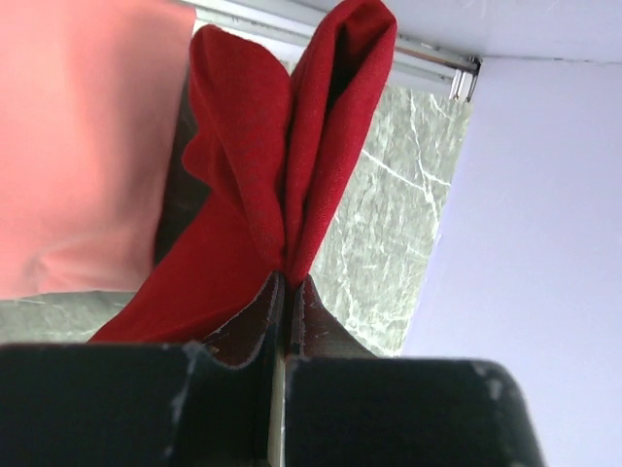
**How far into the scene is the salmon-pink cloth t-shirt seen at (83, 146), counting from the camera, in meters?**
0.234

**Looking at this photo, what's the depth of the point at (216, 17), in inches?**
11.4

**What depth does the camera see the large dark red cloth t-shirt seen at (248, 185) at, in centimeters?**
14.5

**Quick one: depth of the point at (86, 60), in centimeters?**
22.0

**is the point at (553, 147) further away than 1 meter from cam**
No.

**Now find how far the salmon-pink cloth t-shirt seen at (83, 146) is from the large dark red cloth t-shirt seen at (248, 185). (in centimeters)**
15.2

